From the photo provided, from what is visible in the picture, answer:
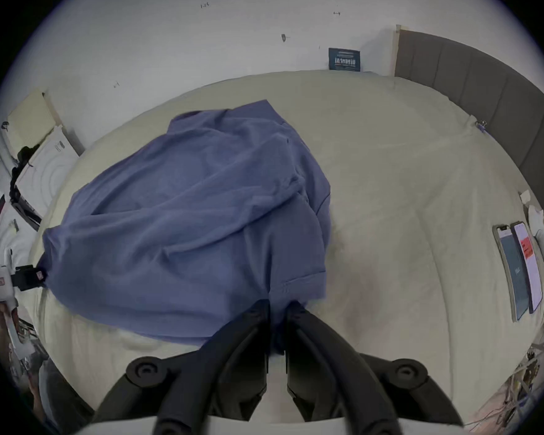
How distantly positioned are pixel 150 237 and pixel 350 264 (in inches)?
7.97

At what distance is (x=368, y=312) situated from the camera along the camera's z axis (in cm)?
10.8

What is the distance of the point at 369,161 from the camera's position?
19.0 centimetres

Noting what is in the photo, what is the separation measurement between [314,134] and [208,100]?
0.427 metres

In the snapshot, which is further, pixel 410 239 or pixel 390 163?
pixel 390 163

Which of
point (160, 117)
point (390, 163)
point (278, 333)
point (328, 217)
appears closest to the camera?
point (278, 333)

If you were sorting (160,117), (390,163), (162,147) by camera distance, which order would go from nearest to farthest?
(390,163)
(162,147)
(160,117)

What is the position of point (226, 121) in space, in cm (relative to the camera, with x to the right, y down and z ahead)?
(-7.0, -14.6, 24.0)

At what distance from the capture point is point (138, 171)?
22.9cm

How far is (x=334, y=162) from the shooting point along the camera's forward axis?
19.5 cm

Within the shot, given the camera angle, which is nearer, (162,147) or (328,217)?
(328,217)

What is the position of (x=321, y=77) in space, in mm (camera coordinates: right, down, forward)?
(175, -517, 497)

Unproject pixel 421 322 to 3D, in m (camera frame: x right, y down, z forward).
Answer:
(0.122, 0.086, 0.091)

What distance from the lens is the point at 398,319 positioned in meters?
0.099

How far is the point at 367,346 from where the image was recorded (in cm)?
9.4

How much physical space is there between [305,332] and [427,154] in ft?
0.956

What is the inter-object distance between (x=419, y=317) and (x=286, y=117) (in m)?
0.329

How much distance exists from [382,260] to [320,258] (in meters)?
0.057

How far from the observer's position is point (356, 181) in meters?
0.176

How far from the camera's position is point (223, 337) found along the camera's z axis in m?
0.065

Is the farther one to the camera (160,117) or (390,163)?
(160,117)

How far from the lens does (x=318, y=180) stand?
0.169 m

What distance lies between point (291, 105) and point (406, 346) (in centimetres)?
40.7
